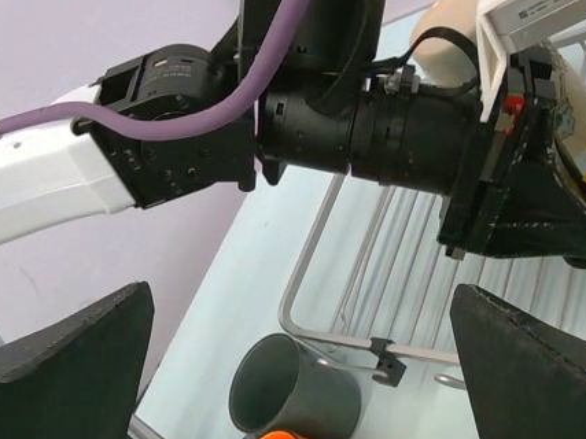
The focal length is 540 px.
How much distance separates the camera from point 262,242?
774 mm

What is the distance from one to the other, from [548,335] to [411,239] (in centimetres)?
45.8

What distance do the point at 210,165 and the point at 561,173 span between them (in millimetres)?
174

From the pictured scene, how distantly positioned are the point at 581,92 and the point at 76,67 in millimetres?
694

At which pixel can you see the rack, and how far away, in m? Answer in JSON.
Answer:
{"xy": [395, 272], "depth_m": 0.543}

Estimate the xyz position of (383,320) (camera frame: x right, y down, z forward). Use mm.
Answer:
(89, 99, 520)

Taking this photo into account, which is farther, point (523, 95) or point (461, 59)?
point (461, 59)

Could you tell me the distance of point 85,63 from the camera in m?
0.817

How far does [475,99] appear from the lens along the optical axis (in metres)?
0.258

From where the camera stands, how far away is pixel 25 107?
769 mm

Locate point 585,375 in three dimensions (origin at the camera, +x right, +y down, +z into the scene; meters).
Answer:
(0.046, 0.024, 0.082)

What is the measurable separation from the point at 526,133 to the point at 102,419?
8.28 inches

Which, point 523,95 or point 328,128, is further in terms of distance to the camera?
point 328,128

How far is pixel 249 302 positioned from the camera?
0.717 m

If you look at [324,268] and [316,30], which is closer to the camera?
[316,30]

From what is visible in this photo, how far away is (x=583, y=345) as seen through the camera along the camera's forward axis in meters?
0.096

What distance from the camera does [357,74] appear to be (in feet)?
0.848

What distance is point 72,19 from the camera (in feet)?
2.646

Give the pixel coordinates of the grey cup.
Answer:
(293, 388)
